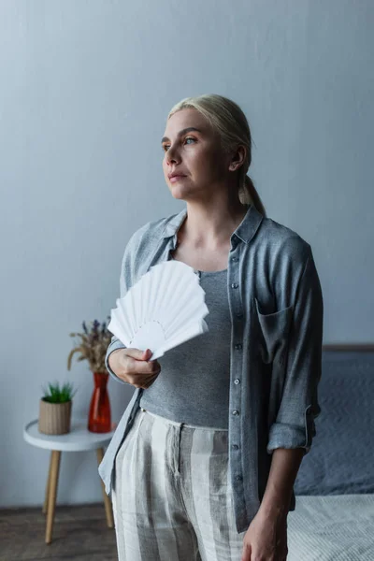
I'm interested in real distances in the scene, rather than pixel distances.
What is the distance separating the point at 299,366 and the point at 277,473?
0.64 ft

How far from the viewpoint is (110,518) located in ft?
8.34

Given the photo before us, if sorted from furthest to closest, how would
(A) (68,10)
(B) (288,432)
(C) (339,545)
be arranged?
(A) (68,10) → (C) (339,545) → (B) (288,432)

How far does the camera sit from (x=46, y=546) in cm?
241

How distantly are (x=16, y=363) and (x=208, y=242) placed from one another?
161cm

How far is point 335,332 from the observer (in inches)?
108

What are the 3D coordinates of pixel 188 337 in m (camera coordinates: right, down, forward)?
(0.00, 0.09, 1.02)

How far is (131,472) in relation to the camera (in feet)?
3.86

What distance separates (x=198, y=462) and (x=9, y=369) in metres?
1.67

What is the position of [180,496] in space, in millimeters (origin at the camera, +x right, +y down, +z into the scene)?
(-11, 401, 1144)

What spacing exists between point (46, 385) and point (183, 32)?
5.18 ft

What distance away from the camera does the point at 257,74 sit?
2574mm

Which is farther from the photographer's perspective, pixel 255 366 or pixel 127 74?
pixel 127 74

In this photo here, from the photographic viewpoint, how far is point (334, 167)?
2650mm

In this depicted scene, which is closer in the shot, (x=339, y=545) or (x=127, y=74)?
(x=339, y=545)

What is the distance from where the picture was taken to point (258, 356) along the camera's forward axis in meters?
1.15

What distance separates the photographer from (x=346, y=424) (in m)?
2.34

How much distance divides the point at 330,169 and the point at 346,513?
4.57 feet

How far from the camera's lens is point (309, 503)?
6.87 ft

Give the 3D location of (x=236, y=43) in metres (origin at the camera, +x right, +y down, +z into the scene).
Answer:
(0.20, -0.98, 2.55)

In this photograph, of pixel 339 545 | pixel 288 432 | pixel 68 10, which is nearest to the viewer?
pixel 288 432

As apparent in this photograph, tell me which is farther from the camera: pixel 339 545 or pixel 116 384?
pixel 116 384

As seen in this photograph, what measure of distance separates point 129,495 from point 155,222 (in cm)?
58
